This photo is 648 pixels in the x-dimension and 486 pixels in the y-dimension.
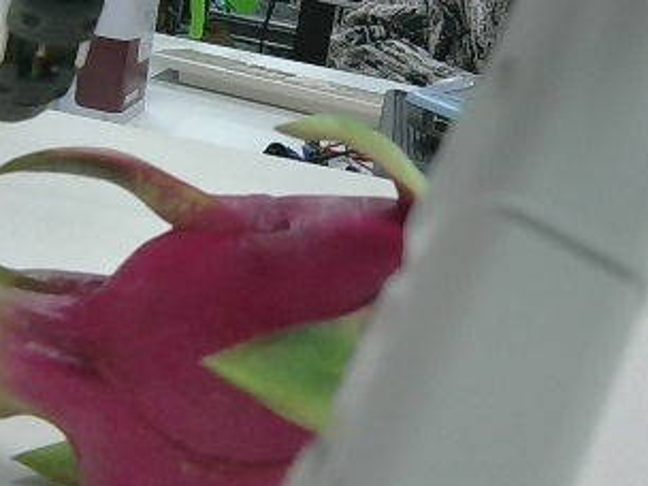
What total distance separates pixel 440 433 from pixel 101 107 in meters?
0.813

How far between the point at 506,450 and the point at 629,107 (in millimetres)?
25

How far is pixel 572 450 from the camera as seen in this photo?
0.073 m

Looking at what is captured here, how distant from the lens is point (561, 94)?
6.9 centimetres

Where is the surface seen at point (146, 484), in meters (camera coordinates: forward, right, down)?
(0.219, -0.038, 0.051)

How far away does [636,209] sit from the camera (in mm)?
69

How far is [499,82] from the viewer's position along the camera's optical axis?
0.073 metres

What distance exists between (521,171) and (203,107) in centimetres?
89.9

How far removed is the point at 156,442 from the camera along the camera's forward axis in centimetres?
21.4

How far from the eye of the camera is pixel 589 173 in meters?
0.068

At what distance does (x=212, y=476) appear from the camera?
0.706 ft

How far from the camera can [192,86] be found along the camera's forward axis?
1.011 meters

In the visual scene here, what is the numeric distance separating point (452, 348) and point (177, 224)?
5.60 inches

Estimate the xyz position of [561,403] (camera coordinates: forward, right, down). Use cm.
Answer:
(7.1, 1.7, 1.1)

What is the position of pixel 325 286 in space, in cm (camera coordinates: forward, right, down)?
(19.7, 0.0, 0.8)

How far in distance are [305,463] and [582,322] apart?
0.024 m

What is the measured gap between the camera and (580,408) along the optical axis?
2.85 inches
